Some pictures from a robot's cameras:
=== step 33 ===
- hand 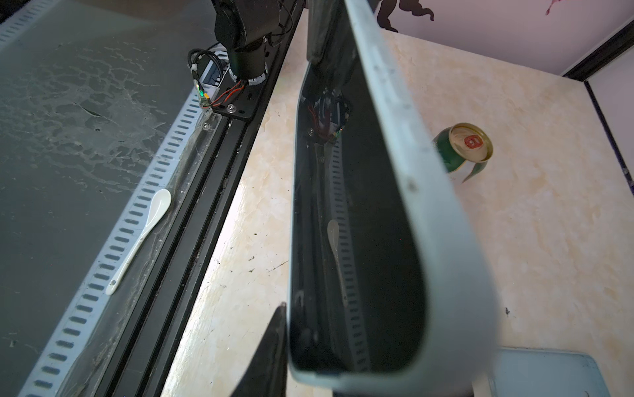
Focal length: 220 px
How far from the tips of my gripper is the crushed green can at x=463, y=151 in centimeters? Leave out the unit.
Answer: 27
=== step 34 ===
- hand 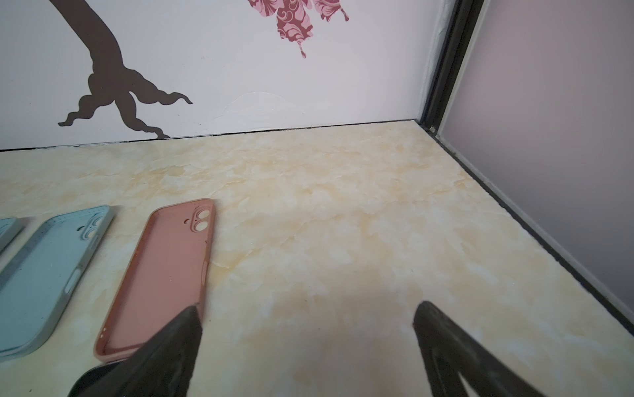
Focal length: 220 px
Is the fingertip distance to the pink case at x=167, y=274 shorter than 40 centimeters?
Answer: Yes
